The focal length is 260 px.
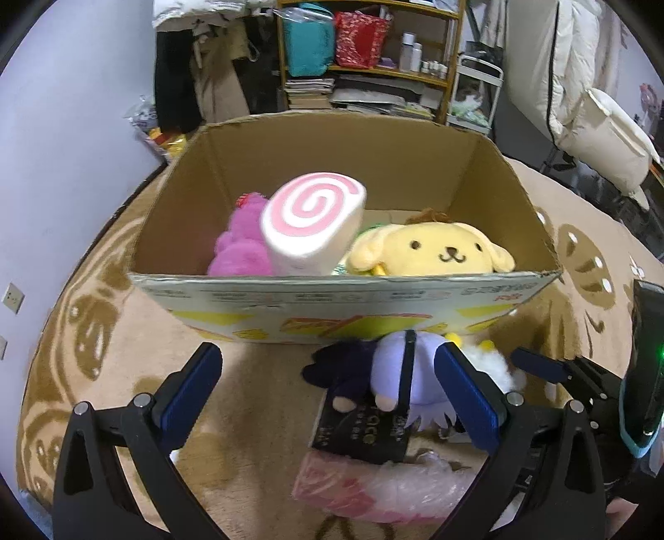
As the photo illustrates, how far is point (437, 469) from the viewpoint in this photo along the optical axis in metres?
0.126

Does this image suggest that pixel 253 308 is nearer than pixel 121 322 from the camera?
Yes

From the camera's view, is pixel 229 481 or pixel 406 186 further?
pixel 406 186

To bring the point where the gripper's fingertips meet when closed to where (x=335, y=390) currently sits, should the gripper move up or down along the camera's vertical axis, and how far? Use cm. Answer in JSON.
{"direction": "down", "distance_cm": 4.0}

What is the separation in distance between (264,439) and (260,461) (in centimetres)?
1.8

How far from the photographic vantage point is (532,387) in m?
0.165

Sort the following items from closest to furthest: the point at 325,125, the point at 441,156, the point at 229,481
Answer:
the point at 229,481 → the point at 325,125 → the point at 441,156

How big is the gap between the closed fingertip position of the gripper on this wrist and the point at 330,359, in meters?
0.038

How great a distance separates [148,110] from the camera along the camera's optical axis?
0.690 m

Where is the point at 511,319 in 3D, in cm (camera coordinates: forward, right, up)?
(20.2, 18.1, -4.7)

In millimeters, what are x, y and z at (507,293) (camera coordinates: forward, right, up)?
(121, 103, -13)

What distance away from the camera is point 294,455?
0.476 feet

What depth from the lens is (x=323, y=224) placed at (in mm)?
149

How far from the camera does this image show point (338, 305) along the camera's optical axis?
0.396 ft

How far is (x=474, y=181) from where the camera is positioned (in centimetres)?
19.8

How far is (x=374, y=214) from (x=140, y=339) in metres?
0.265

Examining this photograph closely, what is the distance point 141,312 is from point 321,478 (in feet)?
0.708

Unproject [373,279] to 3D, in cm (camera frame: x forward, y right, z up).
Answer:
(9.8, 1.7, -0.3)

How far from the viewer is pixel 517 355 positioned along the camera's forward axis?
0.562 ft

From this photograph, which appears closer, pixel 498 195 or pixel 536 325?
pixel 498 195

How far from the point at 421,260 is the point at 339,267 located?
55 mm

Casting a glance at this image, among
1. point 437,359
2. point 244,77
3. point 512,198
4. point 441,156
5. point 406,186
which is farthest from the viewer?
point 244,77

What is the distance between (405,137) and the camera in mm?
185

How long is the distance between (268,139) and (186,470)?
0.882ft

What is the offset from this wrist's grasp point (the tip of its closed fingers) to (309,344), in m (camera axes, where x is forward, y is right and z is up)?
(0.064, -0.014, -0.023)

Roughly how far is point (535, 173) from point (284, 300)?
56.9 centimetres

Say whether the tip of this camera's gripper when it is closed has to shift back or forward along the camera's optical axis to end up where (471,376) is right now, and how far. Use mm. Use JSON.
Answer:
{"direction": "back", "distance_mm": 53}
